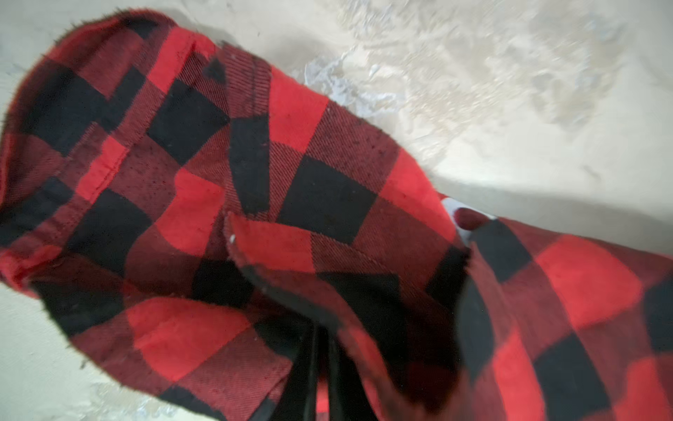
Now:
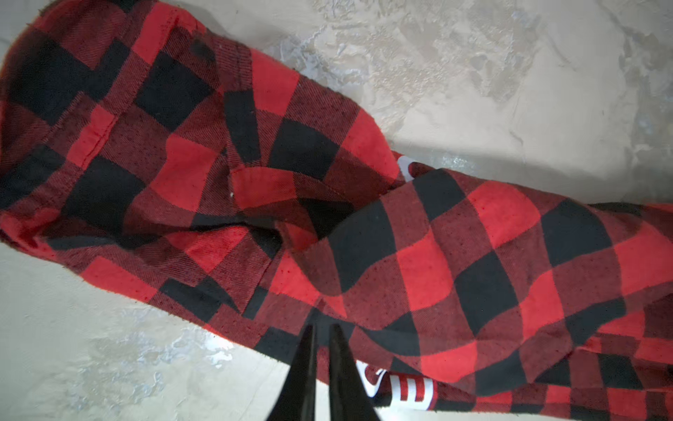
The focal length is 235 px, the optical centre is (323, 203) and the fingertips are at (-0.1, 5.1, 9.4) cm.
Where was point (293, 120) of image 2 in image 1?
[317, 159]
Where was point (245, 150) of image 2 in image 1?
[250, 197]
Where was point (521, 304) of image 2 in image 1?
[614, 407]
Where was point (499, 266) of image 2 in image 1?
[584, 356]
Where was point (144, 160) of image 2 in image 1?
[153, 195]
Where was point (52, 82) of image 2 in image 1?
[68, 112]
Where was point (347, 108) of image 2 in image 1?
[386, 145]
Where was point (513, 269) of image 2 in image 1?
[603, 360]
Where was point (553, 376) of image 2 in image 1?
out of view
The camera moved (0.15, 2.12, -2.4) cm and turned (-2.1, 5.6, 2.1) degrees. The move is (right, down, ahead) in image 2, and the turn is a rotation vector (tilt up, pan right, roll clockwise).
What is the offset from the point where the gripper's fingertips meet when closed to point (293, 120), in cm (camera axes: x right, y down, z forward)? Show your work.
Same point in image 1: (317, 159)
Lens distortion: small, but non-square pixels can throw off triangulation
Depth by eye ≈ 13.5 cm
Right of the camera ≈ -1.7 cm
Down from the camera ≈ -4.4 cm
Offset = (right, down, depth) - fingertips = (-1.7, -4.4, 13.5) - (-0.1, 5.1, 9.4) = (-1.6, -9.5, 4.1) cm
Would closing now pinch that exact spot? no
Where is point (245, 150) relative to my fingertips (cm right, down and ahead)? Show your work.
Same point in image 1: (250, 197)
Lens distortion: small, but non-square pixels can throw off triangulation
Depth by eye ≈ 14.4 cm
Right of the camera ≈ -4.7 cm
Down from the camera ≈ -3.0 cm
Offset = (right, down, depth) - fingertips = (-4.7, -3.0, 14.4) - (-0.1, 5.1, 9.4) = (-4.6, -8.1, 5.0) cm
Would closing now pinch that exact spot? no
